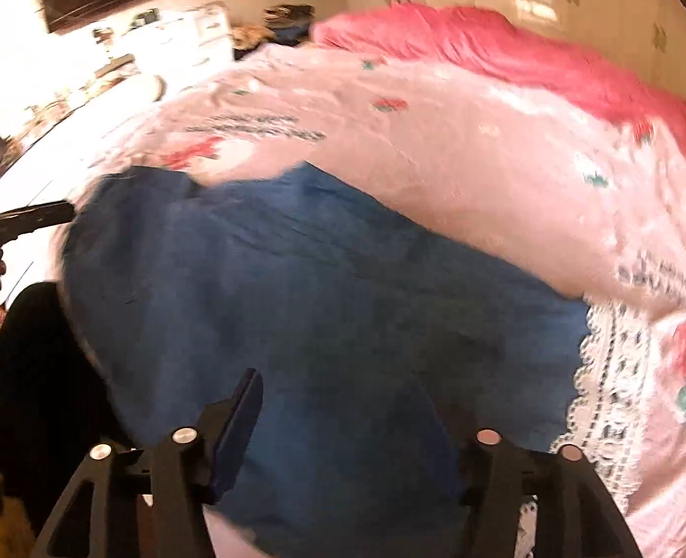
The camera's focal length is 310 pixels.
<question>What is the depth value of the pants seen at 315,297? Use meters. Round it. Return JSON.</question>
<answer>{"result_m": 0.18}</answer>
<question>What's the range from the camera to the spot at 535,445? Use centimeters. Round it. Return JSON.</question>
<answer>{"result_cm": 11}</answer>
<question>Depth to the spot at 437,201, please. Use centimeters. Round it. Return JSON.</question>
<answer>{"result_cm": 25}</answer>
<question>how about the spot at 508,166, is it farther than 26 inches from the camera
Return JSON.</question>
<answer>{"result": false}</answer>
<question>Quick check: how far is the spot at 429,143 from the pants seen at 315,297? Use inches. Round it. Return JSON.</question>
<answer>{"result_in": 10}</answer>
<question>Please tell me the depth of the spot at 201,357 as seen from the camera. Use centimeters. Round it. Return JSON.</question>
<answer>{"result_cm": 16}</answer>
